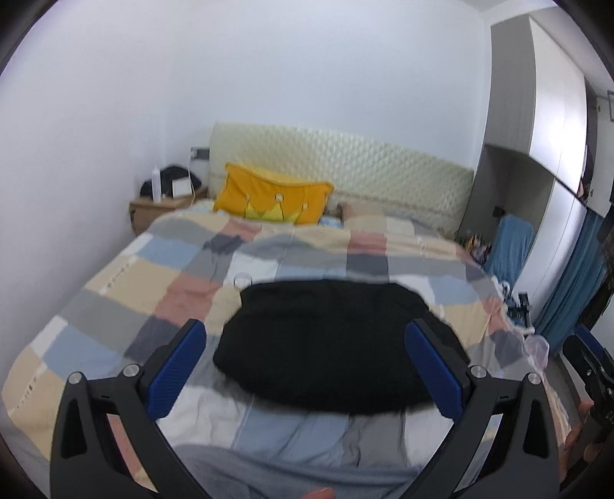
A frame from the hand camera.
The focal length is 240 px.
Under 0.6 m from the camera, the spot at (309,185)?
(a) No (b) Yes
(a) No
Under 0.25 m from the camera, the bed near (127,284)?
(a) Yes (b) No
(b) No
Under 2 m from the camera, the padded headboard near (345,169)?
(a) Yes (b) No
(a) Yes
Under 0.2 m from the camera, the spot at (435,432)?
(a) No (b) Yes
(a) No
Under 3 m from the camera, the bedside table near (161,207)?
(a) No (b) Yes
(b) Yes
